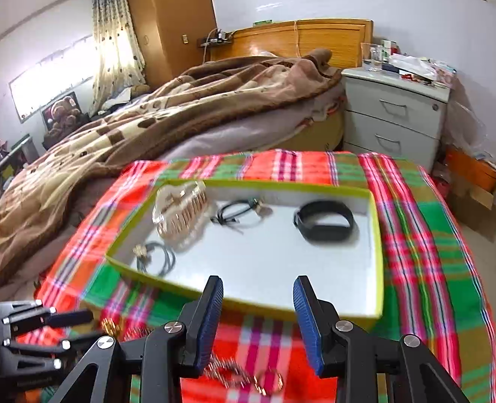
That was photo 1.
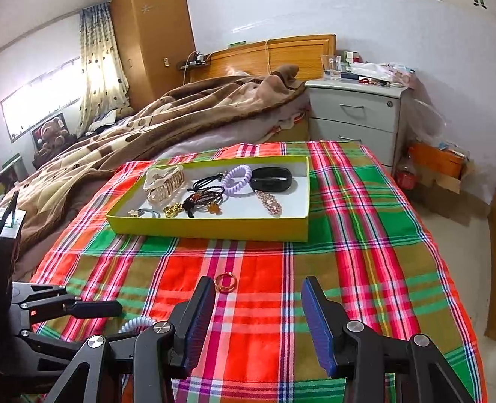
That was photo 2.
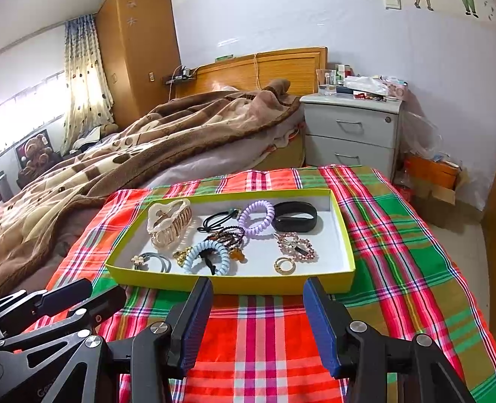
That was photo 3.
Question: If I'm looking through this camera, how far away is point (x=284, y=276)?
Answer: 19.2 centimetres.

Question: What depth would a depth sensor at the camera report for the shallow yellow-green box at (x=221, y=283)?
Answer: 20.9 centimetres.

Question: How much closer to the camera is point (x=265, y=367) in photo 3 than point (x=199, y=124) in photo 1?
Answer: 44.6 centimetres.

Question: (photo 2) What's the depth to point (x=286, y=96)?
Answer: 87.9 centimetres.

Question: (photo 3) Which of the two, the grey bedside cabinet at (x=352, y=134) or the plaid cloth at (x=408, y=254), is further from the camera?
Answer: The grey bedside cabinet.

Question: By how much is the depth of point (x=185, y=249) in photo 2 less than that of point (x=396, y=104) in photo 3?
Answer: 44.7 centimetres.

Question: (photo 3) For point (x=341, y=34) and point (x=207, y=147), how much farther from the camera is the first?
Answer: 30.7 centimetres.

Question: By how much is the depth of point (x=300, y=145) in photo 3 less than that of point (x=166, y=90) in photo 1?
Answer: 21.6 centimetres.

